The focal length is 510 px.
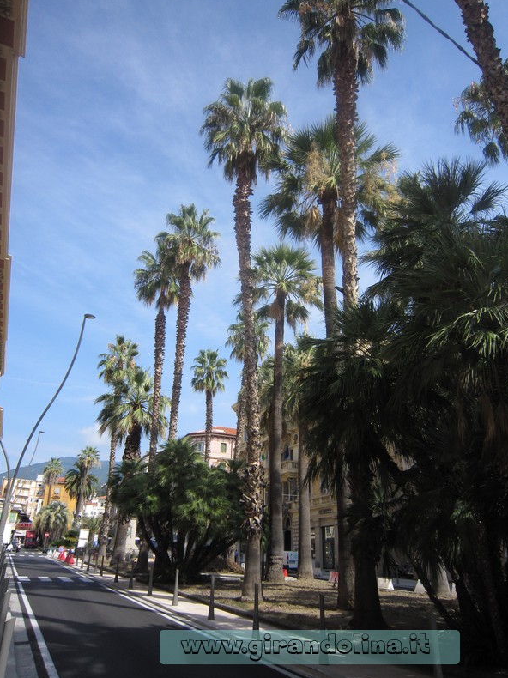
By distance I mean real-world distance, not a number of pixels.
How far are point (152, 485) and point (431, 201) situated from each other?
17480 millimetres

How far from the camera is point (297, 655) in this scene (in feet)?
30.2

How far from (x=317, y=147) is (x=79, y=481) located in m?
67.6

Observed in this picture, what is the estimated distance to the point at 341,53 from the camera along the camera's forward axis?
16280 millimetres

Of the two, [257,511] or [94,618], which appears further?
[257,511]

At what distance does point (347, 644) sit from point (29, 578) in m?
19.7

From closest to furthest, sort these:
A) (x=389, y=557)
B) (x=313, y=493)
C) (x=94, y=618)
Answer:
(x=389, y=557) < (x=94, y=618) < (x=313, y=493)

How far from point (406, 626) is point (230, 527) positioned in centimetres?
1066

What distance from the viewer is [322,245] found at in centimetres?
1807

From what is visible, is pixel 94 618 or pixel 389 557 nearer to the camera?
pixel 389 557

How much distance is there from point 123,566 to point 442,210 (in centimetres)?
3368

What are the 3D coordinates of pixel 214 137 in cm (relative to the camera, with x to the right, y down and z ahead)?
(-155, -801, 2034)

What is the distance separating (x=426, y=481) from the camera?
28.5 feet

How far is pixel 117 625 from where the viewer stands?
1162 centimetres

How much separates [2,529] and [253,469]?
36.8ft

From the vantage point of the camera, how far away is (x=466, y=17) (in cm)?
923

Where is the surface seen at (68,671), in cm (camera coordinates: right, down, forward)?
(-274, 491, 756)

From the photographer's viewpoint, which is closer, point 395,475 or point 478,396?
point 478,396

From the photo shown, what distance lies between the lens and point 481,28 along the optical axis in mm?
9060

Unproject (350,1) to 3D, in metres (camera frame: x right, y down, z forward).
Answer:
(3.04, -10.63, 16.07)

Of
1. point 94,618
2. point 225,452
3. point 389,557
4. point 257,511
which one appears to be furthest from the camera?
point 225,452

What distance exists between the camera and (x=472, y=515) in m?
7.43

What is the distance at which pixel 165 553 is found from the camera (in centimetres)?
2341
